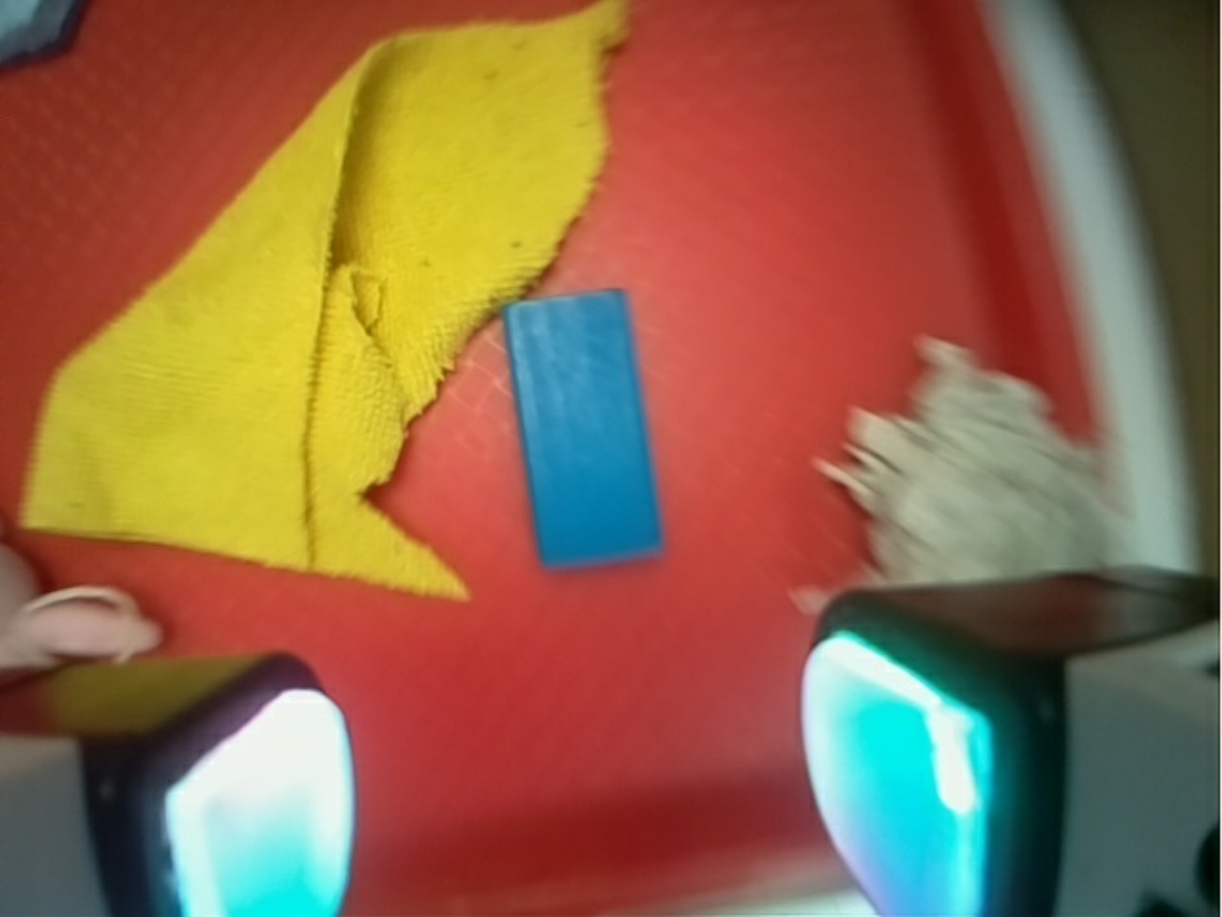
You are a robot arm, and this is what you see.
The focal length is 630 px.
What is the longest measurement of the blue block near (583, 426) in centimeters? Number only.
6.2

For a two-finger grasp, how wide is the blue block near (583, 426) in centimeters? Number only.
2.9

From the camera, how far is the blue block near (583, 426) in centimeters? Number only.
14.5

